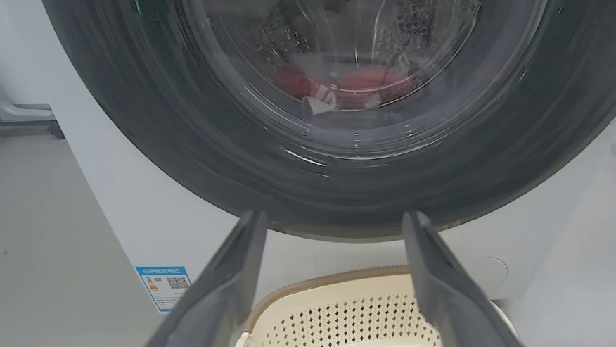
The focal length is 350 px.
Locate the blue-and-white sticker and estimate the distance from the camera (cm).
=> (164, 286), 47.3 cm
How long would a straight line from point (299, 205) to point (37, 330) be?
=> Straight line: 48.1 cm.
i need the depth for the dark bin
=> I can't spot any dark bin.
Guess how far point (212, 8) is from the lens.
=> It's roughly 29.8 cm from the lens.
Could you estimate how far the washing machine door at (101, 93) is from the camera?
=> 28.2 cm.
